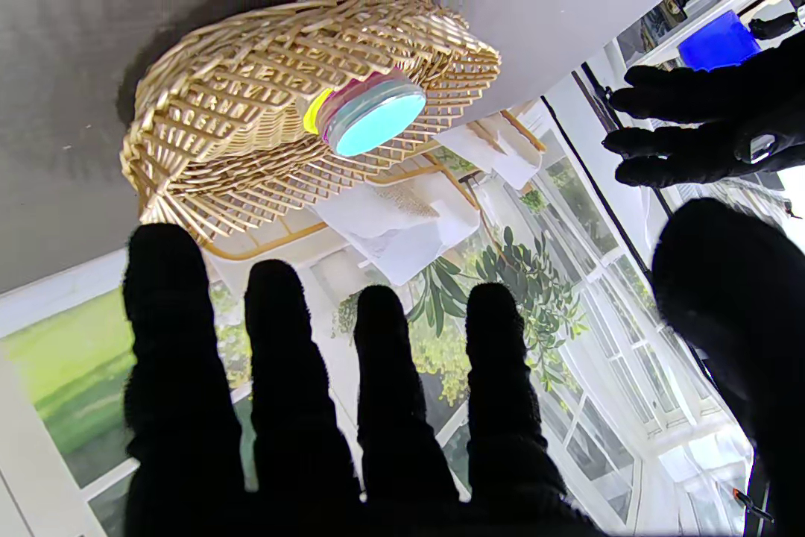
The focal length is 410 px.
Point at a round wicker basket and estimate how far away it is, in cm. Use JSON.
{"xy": [225, 165], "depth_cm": 36.1}
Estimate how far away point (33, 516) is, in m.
0.38
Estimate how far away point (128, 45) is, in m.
0.22
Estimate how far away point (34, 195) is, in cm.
29.0
